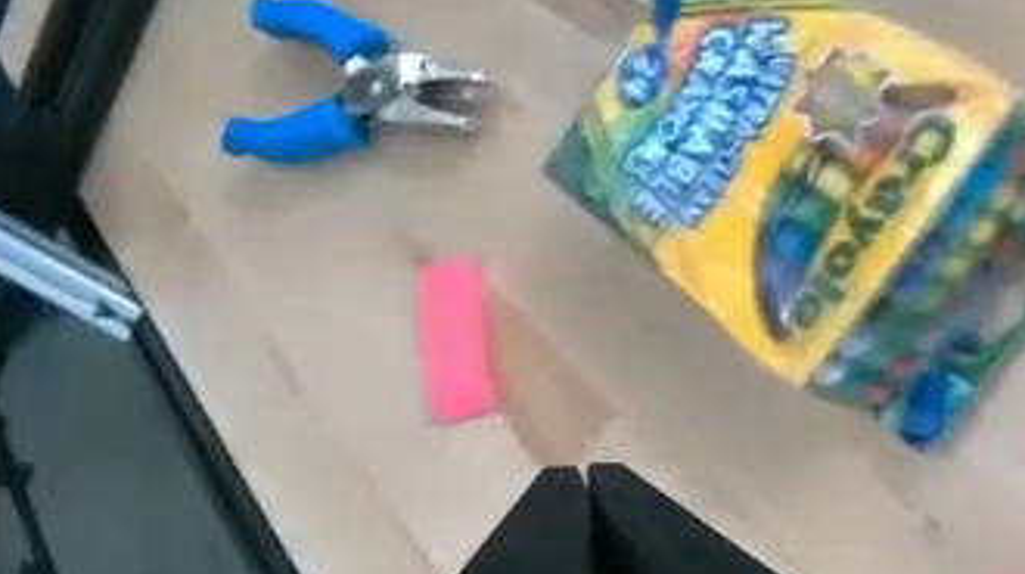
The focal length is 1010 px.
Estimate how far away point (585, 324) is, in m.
0.286
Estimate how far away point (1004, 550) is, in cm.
20.4
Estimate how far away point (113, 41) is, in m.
0.496
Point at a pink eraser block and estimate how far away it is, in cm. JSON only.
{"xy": [458, 373], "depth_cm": 31.4}
